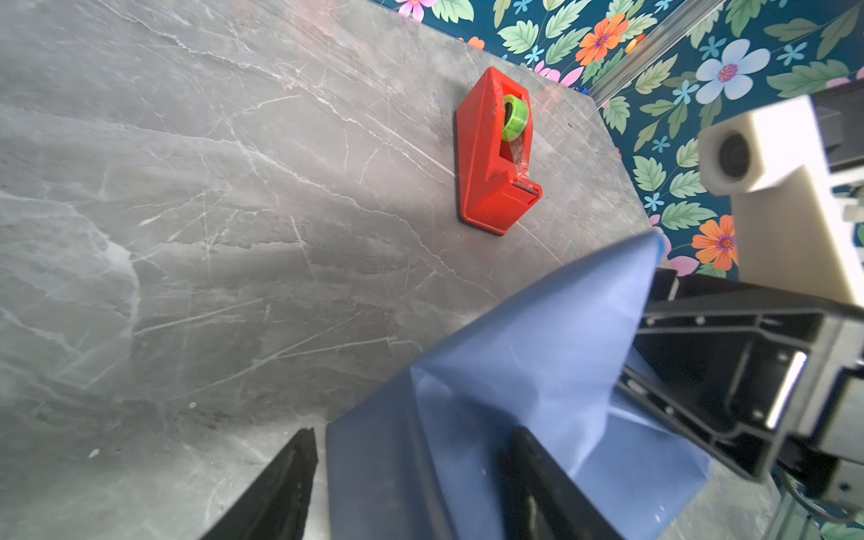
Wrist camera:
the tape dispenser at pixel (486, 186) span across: 7.9 centimetres
